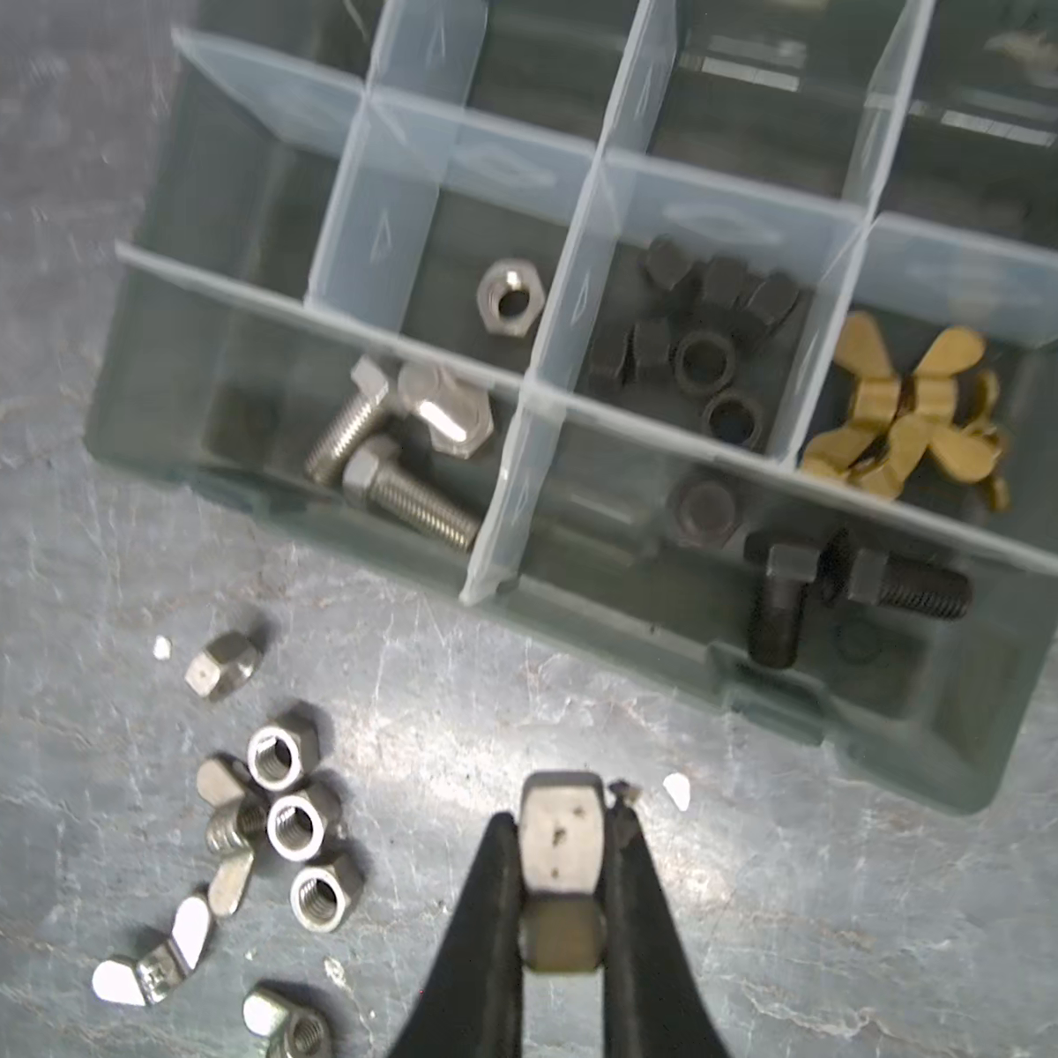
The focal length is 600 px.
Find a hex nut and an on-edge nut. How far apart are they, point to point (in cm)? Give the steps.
Hex nut: at (329, 883), depth ≈ 23.0 cm
On-edge nut: at (305, 813), depth ≈ 24.5 cm
Offset in the image plane ≈ 2.4 cm
Depth offset = 24.5 − 23.0 = 1.5 cm
Distance = √(offset in the image plane² + depth offset²) = √(2.4² + 1.5²) = 2.8 cm
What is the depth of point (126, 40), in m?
0.262
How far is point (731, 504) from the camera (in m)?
0.174
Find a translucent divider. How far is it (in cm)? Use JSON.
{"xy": [300, 97], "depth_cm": 19.8}
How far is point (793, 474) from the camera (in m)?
0.152
